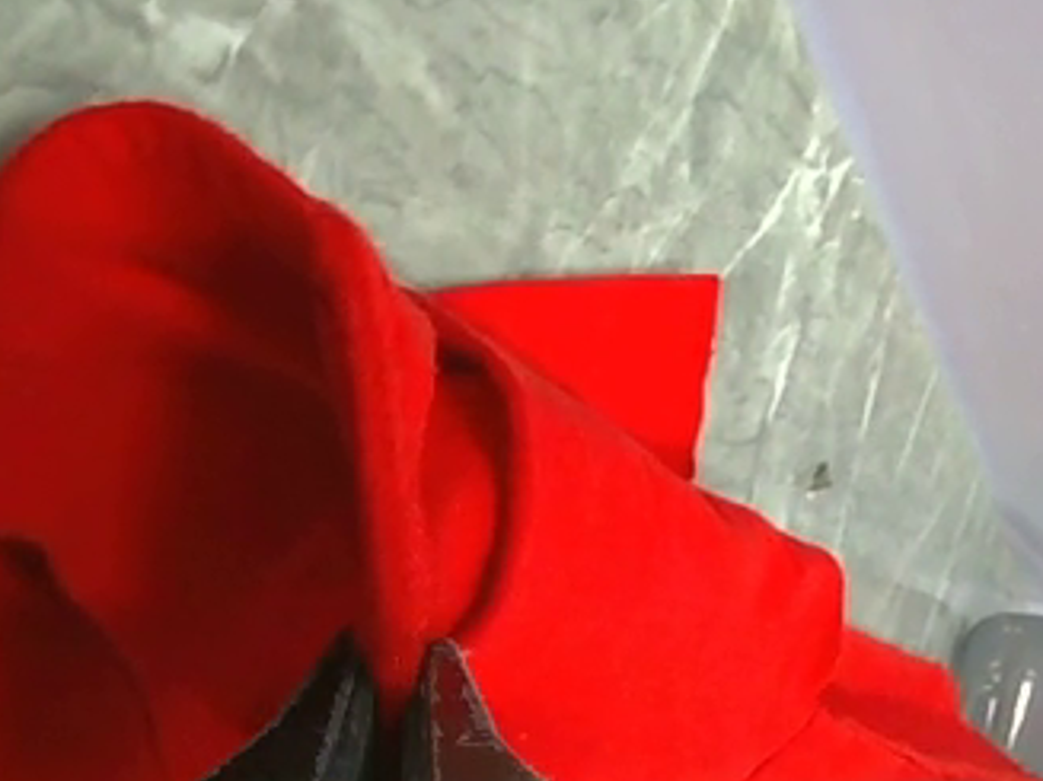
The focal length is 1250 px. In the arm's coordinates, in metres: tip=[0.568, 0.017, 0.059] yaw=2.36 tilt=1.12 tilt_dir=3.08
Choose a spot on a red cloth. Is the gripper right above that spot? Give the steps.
Red cloth: pixel (161, 441)
Spot straight below the gripper: (278, 629)
Offset right in the picture ≈ -0.010 m
Offset up in the picture ≈ 0.025 m
Picture right, in the arm's axes = (cos(yaw), sin(yaw)) = (cos(2.36), sin(2.36)) = (-0.710, 0.704)
Picture up, in the arm's axes = (-sin(yaw), cos(yaw)) = (-0.704, -0.710)
Move = offset right · picture right + offset up · picture up = -0.010 · (-0.710, 0.704) + 0.025 · (-0.704, -0.710) = (-0.011, -0.025) m
Goal = tip + move = (0.568, 0.017) + (-0.011, -0.025) = (0.557, -0.008) m
Distance to move = √((-0.011)² + (-0.025)²) = 0.027 m
Lined up (within 0.02 m)? 0.027 ≥ 0.02, so no
